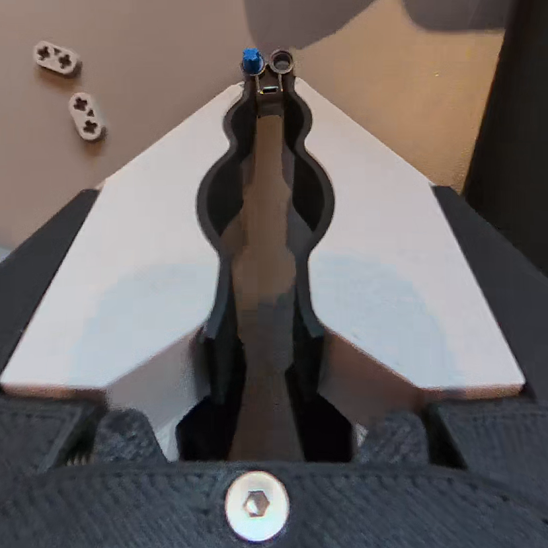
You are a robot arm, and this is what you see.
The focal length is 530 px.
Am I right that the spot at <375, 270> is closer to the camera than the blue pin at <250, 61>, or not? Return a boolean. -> True
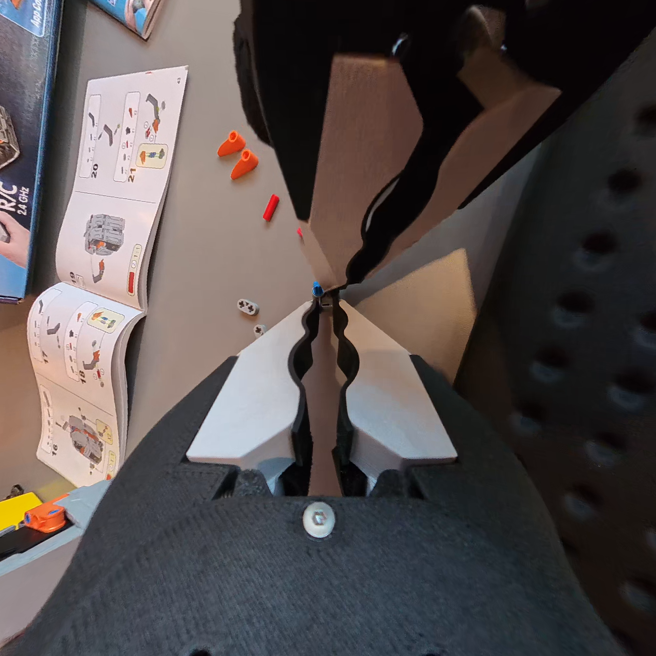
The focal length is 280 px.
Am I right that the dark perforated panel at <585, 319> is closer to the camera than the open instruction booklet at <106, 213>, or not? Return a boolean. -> True
